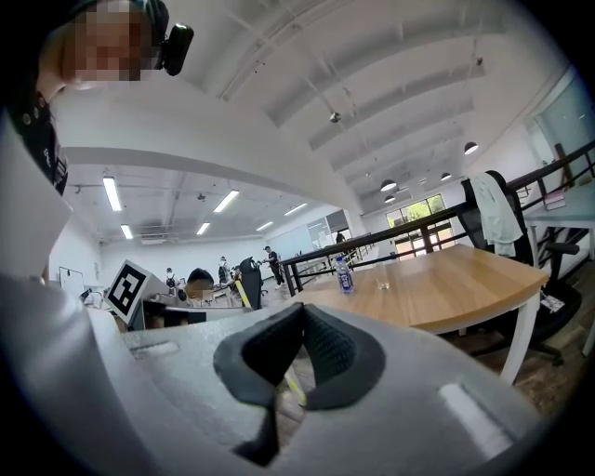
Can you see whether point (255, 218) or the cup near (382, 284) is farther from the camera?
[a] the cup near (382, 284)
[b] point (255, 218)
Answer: b
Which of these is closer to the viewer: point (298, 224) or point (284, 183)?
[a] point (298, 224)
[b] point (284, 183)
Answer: b
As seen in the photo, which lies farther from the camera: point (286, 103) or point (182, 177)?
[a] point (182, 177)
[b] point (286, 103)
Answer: a
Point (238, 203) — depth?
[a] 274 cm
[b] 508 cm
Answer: b
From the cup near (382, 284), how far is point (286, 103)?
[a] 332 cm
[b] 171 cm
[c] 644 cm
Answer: a
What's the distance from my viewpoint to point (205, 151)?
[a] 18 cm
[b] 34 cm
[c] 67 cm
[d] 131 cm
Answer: d
